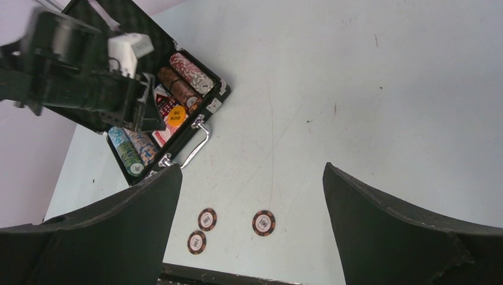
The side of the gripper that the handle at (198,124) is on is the left.
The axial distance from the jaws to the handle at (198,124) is 27 centimeters.
